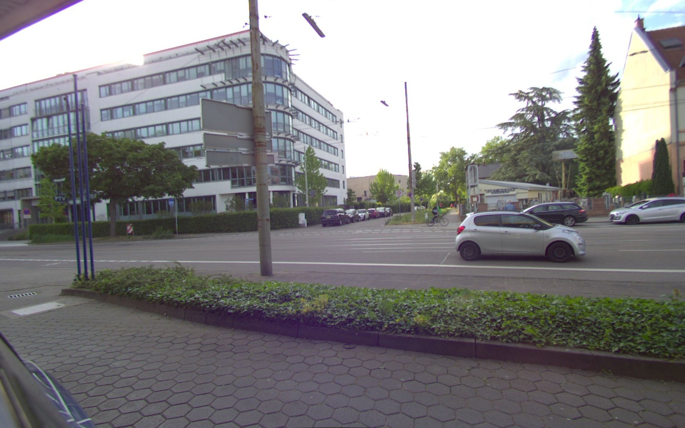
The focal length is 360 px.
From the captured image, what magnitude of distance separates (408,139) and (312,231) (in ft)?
36.7

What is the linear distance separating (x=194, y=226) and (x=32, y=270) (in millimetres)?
19374

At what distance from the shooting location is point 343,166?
241ft

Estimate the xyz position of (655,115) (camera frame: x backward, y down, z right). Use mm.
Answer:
(-28674, -7596, 25677)

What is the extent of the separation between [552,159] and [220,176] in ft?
194

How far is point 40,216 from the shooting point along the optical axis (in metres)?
41.8

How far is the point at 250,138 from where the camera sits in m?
9.38

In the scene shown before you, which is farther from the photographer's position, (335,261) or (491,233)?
(335,261)

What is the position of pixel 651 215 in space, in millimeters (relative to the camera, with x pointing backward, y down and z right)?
(-20812, 132, 18393)

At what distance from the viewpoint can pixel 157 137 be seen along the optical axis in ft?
149

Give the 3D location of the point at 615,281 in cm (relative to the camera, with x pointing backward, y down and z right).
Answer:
(-691, 129, 540)

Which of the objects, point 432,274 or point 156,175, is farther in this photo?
point 156,175

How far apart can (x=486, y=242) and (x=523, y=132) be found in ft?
231

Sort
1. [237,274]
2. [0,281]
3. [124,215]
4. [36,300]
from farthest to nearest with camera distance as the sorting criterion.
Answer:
[124,215] > [0,281] > [237,274] > [36,300]

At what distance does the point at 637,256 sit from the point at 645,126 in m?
29.1

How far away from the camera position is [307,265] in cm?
1163

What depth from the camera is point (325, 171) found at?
207 ft

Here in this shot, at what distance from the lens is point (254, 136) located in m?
9.26

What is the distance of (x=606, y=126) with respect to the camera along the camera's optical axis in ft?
122

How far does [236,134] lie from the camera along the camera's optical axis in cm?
917

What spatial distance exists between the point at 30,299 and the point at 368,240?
13.8 m

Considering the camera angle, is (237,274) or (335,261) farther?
(335,261)

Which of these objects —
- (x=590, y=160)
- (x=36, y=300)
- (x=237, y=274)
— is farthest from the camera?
(x=590, y=160)
